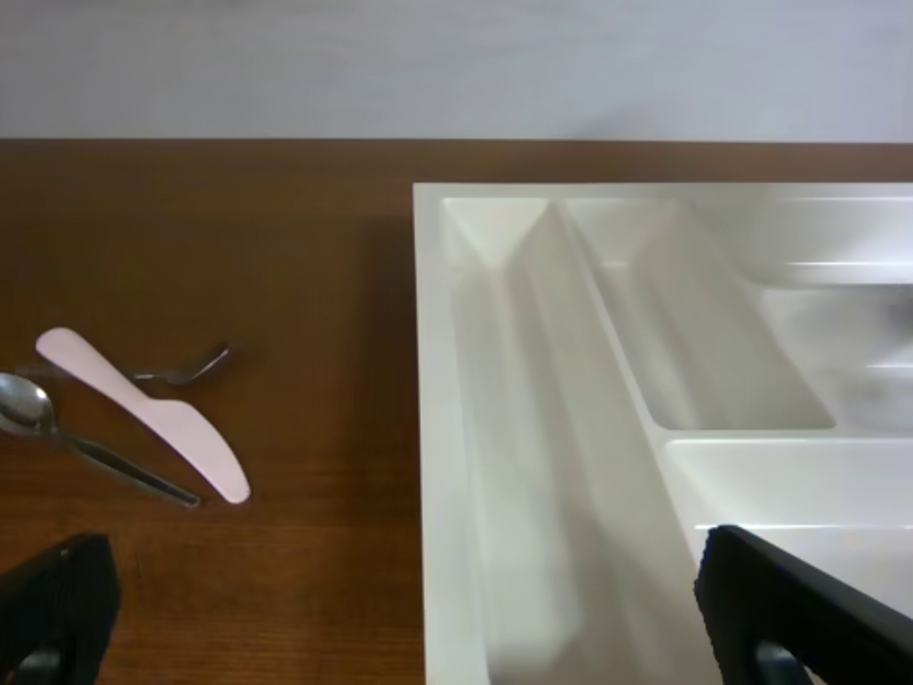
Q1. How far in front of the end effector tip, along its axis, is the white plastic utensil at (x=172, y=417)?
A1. approx. 0.195 m

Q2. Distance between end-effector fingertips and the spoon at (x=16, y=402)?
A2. approx. 0.294 m

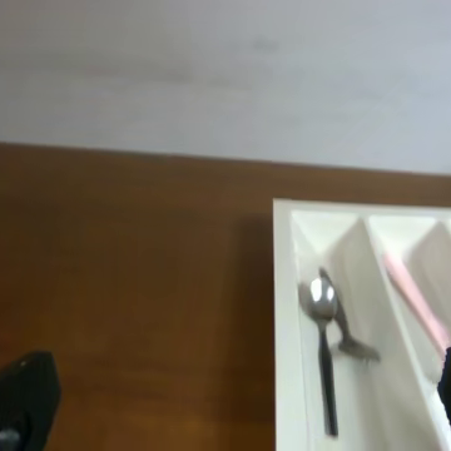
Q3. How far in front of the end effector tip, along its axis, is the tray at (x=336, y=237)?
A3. approx. 0.310 m

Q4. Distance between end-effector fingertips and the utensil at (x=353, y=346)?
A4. approx. 0.265 m

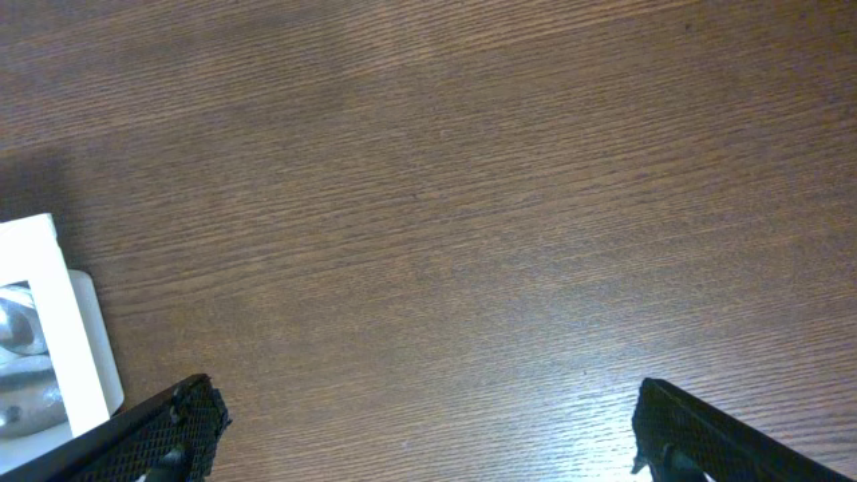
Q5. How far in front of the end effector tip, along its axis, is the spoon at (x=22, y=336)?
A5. approx. 0.125 m

